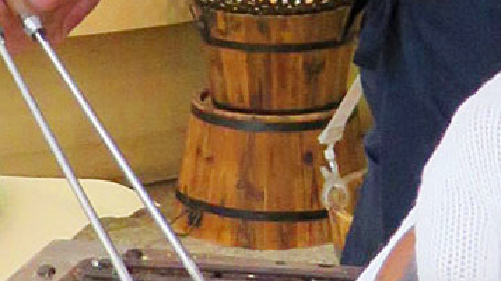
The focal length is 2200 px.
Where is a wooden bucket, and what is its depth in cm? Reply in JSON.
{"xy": [259, 175], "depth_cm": 219.1}
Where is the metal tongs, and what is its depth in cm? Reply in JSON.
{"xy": [37, 32], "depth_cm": 109.1}
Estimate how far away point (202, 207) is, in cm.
222.5
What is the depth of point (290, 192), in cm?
221.0
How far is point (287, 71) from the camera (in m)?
2.179
